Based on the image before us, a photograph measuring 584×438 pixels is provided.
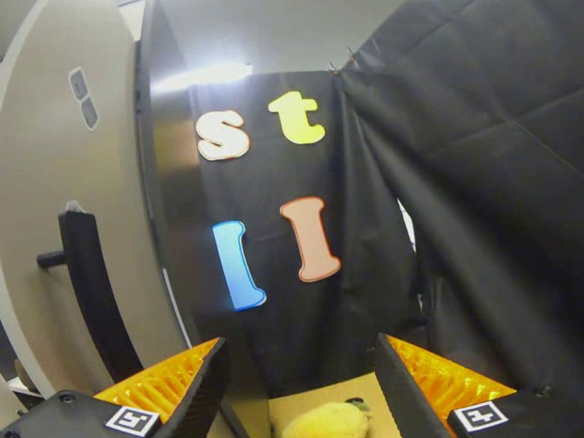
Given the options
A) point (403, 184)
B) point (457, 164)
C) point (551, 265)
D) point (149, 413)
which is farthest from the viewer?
point (403, 184)

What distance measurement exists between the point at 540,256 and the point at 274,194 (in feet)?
2.86

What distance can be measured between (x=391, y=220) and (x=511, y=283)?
53.2 centimetres

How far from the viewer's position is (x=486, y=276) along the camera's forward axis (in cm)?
67.0

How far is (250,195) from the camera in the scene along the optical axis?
1.06 m

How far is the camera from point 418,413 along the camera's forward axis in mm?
76

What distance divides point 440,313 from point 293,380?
23.08 inches

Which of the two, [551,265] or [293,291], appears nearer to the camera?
[551,265]

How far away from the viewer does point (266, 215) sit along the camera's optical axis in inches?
41.52

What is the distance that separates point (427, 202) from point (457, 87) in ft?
1.35

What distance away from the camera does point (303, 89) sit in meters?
1.24

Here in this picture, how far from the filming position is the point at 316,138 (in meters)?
1.18

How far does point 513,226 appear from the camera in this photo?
22.13 inches

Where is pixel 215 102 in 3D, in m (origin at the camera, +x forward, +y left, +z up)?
(1.162, 0.329, 0.561)

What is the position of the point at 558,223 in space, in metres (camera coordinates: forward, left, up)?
(0.432, -0.539, -0.012)

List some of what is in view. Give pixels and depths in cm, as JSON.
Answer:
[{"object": "black cloth wall", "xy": [543, 201], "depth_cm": 46.1}, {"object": "yellow plush toy", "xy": [327, 429], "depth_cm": 45.5}]

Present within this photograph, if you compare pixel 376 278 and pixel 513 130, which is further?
pixel 376 278

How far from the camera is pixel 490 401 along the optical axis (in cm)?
6.4
